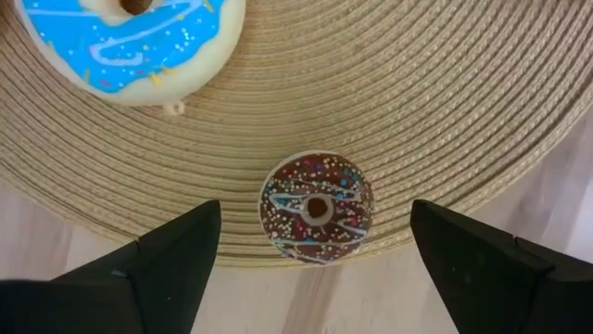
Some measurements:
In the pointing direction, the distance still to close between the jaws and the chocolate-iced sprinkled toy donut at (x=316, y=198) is 12 mm.
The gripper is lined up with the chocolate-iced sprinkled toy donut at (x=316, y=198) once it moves 2 mm to the left and 2 mm up.
